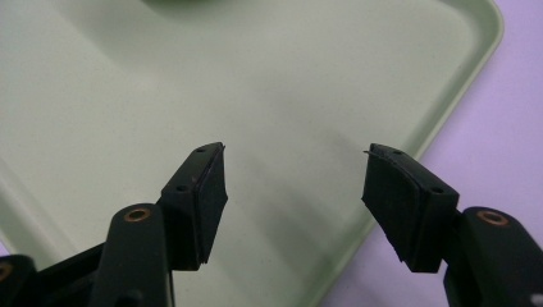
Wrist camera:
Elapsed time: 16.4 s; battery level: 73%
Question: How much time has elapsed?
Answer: The elapsed time is 16.4 s.

Question: Less than 30 mm between the lens and the spot at column 185, row 239? True or false?
Answer: False.

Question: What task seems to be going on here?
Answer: Reaching over a tray

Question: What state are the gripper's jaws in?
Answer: Open, holding nothing

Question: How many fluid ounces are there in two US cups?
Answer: Two US cups hold 16 US fluid ounces.

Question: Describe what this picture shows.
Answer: Two black gripper jaws are held apart above a pale grey-green tray with a raised rim, which rests on a light purple surface.

